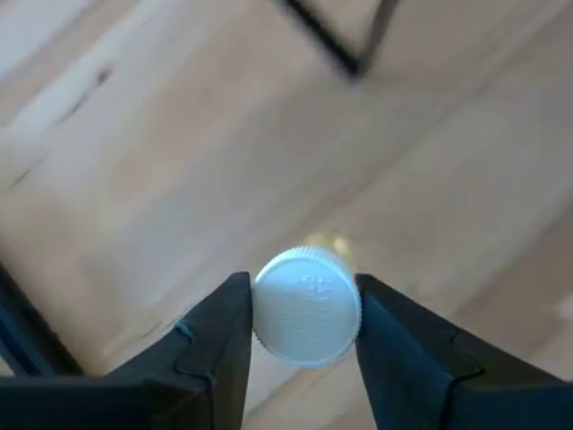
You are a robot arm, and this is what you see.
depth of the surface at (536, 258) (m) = 0.219
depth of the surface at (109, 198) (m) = 0.235
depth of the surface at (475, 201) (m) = 0.221
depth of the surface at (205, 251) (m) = 0.231
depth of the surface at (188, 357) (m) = 0.063
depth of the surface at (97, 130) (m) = 0.235
